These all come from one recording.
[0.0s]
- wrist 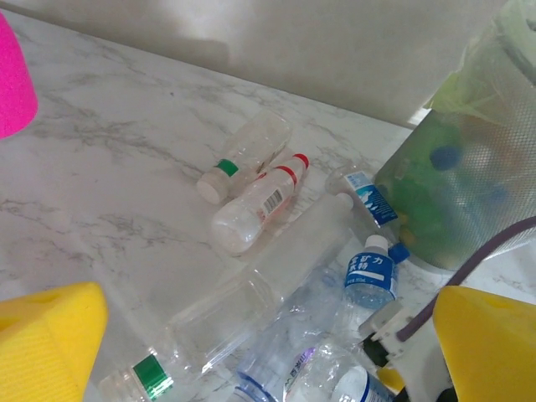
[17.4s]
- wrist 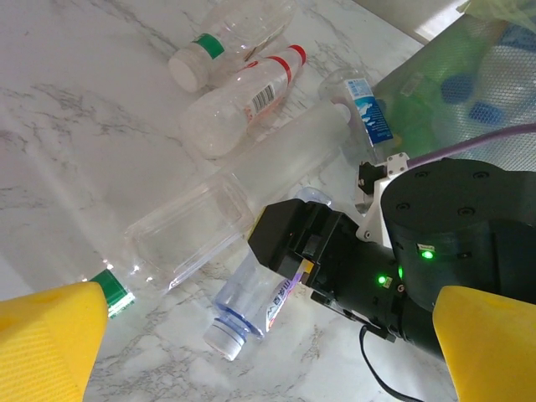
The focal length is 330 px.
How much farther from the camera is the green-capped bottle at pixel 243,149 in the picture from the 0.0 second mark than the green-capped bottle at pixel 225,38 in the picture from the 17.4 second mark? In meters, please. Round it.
0.10 m
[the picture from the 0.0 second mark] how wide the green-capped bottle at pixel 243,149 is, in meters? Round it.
About 0.06 m
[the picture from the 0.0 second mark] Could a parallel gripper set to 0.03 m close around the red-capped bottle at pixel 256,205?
No
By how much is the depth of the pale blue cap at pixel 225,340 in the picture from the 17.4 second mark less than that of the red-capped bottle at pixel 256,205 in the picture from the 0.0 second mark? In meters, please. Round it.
0.13 m
